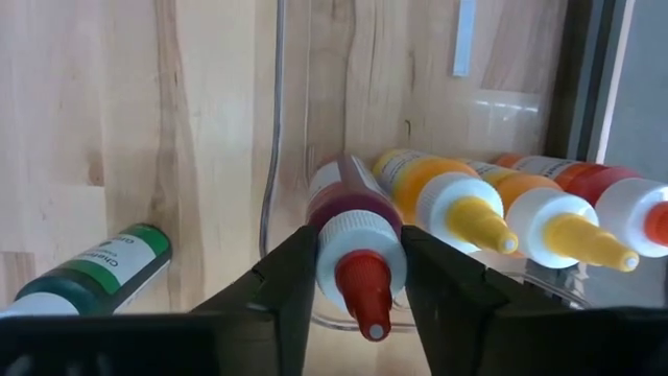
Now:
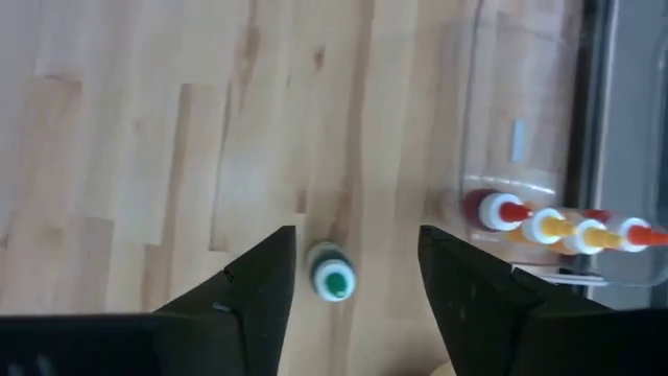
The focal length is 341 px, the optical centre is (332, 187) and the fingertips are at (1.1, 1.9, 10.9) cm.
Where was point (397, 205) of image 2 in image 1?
[254, 166]
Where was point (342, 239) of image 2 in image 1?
[171, 222]
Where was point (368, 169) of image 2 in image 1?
[200, 109]
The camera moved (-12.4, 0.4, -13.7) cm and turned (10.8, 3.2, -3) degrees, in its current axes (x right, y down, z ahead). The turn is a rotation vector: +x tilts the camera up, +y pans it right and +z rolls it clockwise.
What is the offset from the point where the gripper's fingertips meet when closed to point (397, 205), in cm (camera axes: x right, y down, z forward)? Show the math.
In image 1: (254, 166)
Lens distortion: small
With the camera's turn undone = (254, 166) rotated by (-10.8, -3.2, 3) degrees = (233, 226)
Parallax in x = 233 − 397 = -164 px
Pixels from centre = 233 − 332 = -99 px
Depth = (focal length × move right − pixels from centre × move ahead) ÷ parallax = (341 × (-12.4) − (-99) × (-13.7)) ÷ (-164) = (-4228.4 − 1356.3) ÷ (-164) = -5584.7 ÷ (-164) = 34.1 cm
Right of the camera = (x − centre x) × depth ÷ focal length = (397 − 332) × 34.1 ÷ 341 = 6.5 cm
Down from the camera = (y − centre y) × depth ÷ focal length = (205 − 187) × 34.1 ÷ 341 = 1.8 cm
From the fingertips = (right, down, depth) − fingertips = (6.5, 1.8, 34.1) − (1.1, 1.9, 10.9) = (5.4, -0.1, 23.2) cm
Between the fingers? no
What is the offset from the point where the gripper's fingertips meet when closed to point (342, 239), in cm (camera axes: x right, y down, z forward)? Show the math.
In image 1: (171, 222)
Lens distortion: small
With the camera's turn undone = (171, 222) rotated by (-10.8, -3.2, 3) degrees = (137, 281)
Parallax in x = 137 − 342 = -205 px
Pixels from centre = 137 − 332 = -195 px
Depth = (focal length × move right − pixels from centre × move ahead) ÷ parallax = (341 × (-12.4) − (-195) × (-13.7)) ÷ (-205) = (-4228.4 − 2671.5) ÷ (-205) = -6899.9 ÷ (-205) = 33.7 cm
Right of the camera = (x − centre x) × depth ÷ focal length = (342 − 332) × 33.7 ÷ 341 = 1.0 cm
Down from the camera = (y − centre y) × depth ÷ focal length = (239 − 187) × 33.7 ÷ 341 = 5.1 cm
From the fingertips = (right, down, depth) − fingertips = (1.0, 5.1, 33.7) − (1.1, 1.9, 10.9) = (-0.1, 3.2, 22.8) cm
Between the fingers? no
